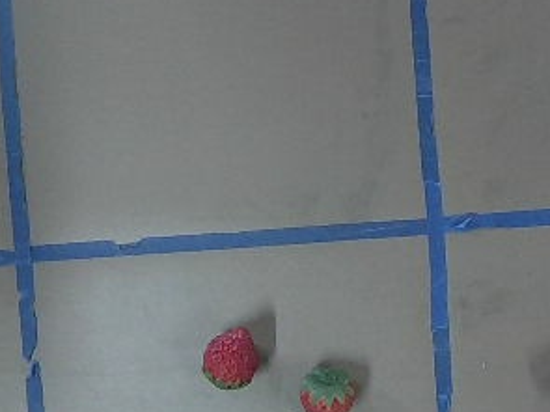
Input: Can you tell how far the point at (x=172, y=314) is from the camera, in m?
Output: 0.526 m
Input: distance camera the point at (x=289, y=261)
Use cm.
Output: 51.6 cm
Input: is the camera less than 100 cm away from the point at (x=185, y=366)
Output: yes
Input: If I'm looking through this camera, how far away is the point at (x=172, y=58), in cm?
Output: 52.2 cm
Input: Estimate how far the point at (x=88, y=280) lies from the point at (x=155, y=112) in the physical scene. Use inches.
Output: 4.2 in
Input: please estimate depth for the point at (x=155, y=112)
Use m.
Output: 0.524 m
